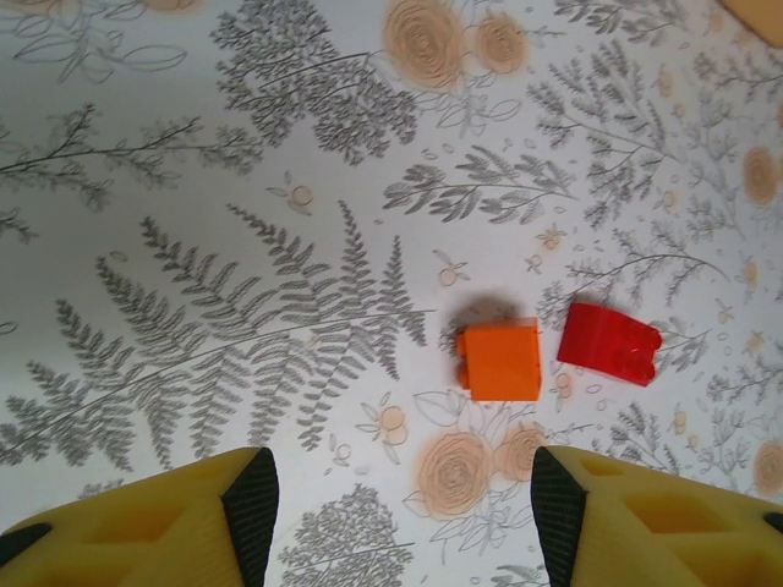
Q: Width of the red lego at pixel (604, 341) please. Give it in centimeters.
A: 3.0 centimeters or so.
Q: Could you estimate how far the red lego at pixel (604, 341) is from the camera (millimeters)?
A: Estimated at 233 millimeters.
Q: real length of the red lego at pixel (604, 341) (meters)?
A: About 0.049 meters, I think.
